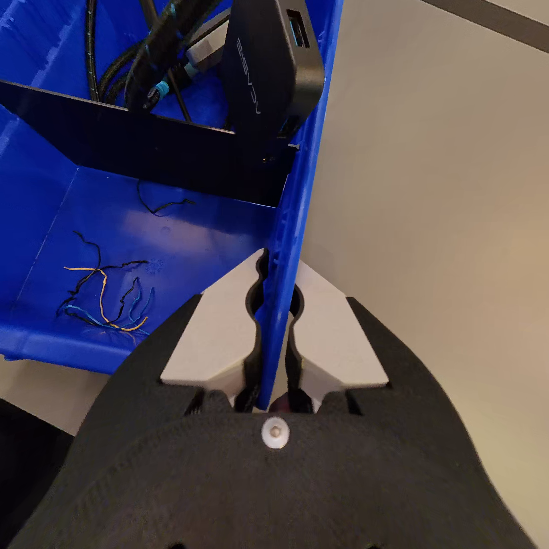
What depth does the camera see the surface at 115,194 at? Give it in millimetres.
200 mm
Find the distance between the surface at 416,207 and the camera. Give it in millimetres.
222 mm
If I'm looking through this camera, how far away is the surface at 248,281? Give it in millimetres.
104 mm
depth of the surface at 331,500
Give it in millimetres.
41 mm
